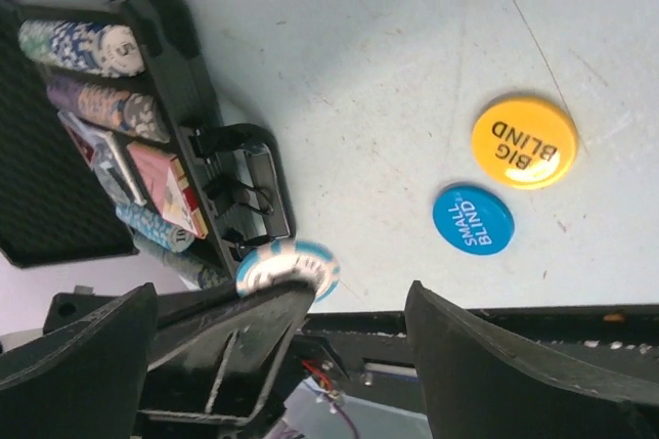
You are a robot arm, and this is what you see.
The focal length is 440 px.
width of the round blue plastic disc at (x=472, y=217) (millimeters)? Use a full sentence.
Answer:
Width-wise, the round blue plastic disc at (x=472, y=217) comes in at 49 mm.
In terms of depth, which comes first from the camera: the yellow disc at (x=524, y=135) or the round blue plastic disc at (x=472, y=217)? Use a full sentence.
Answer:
Between the yellow disc at (x=524, y=135) and the round blue plastic disc at (x=472, y=217), the one closer to the camera is the yellow disc.
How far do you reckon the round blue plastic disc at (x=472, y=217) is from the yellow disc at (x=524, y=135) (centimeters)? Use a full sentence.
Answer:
The Euclidean distance from the round blue plastic disc at (x=472, y=217) to the yellow disc at (x=524, y=135) measures 6 cm.
